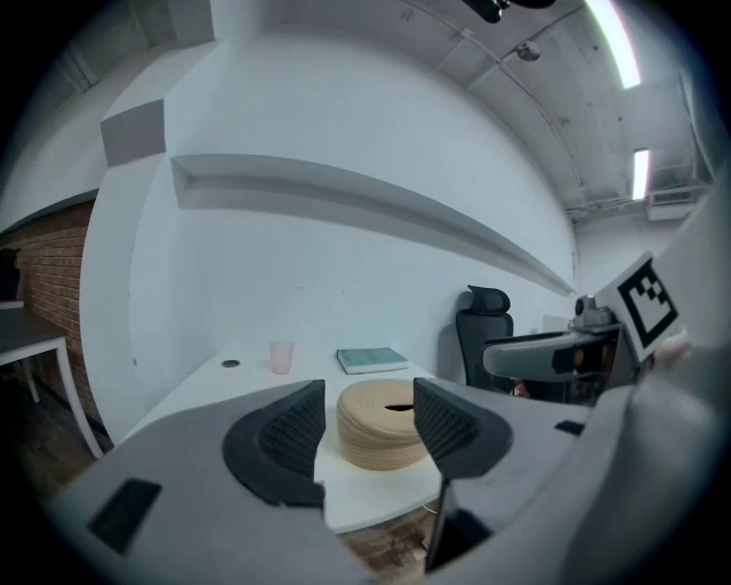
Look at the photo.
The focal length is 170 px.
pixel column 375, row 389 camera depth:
31.0 cm.
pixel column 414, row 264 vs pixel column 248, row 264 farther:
Pixel column 414, row 264.
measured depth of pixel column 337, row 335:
71.3 cm.
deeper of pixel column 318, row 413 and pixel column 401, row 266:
Pixel column 401, row 266.
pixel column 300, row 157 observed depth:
49.7 cm.
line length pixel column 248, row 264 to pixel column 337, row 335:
46.1 cm.
